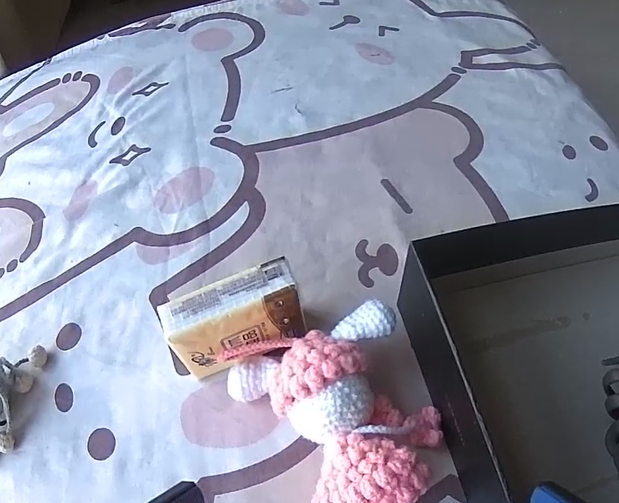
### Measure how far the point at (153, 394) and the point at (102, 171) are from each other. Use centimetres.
~21.6 cm

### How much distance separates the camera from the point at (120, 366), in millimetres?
The depth is 297 mm.

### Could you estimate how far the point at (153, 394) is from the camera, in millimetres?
About 284 mm.

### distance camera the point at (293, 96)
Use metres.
Around 0.433 m.

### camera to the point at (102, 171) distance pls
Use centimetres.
It's roughly 40.2 cm from the lens.

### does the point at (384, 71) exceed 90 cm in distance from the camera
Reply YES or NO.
NO.

